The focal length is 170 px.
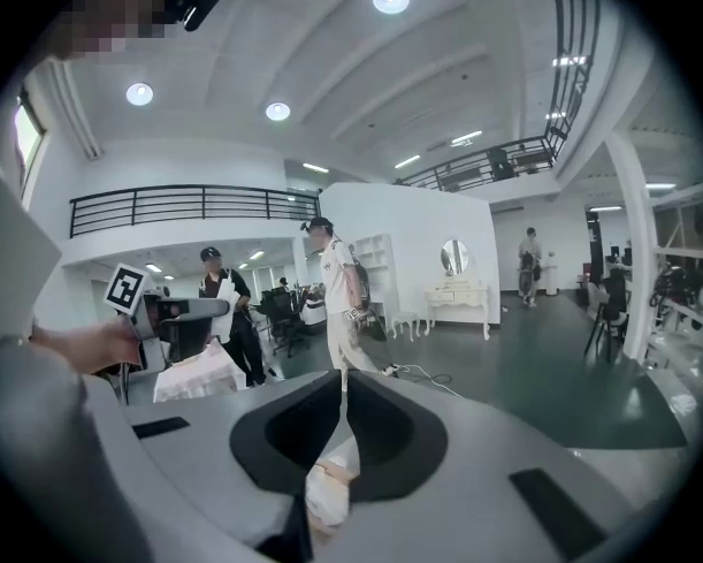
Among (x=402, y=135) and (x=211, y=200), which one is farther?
(x=402, y=135)

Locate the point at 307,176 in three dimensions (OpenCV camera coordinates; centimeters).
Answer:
(-160.0, -388.2, 575.6)

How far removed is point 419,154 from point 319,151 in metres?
4.137

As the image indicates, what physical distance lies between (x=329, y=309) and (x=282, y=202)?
12.751 ft

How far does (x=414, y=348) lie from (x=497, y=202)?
12.308ft

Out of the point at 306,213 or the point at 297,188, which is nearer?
the point at 306,213

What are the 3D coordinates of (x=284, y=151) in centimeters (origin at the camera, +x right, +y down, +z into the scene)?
(-194.5, -384.5, 422.9)

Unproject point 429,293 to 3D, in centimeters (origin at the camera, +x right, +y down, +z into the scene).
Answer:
(126.9, 18.6, 268.8)

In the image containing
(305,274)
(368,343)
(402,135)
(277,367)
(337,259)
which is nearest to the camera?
(337,259)

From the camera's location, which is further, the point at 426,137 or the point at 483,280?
the point at 426,137

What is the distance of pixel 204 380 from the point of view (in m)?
0.873

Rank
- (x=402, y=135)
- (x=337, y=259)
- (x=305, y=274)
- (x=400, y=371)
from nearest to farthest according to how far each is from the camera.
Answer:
(x=337, y=259) → (x=400, y=371) → (x=305, y=274) → (x=402, y=135)

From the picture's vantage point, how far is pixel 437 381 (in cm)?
162.2

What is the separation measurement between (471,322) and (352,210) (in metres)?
3.421

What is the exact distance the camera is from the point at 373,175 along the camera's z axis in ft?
21.608

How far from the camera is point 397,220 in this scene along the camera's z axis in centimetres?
328.2

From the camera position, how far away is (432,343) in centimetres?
245.5

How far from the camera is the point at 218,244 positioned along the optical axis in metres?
3.256

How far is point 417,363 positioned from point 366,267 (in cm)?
224.9

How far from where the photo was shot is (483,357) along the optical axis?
1.792m

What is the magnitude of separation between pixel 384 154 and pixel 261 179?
5.089 metres

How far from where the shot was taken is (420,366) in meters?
1.949

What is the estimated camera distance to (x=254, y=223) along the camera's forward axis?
3.516 metres
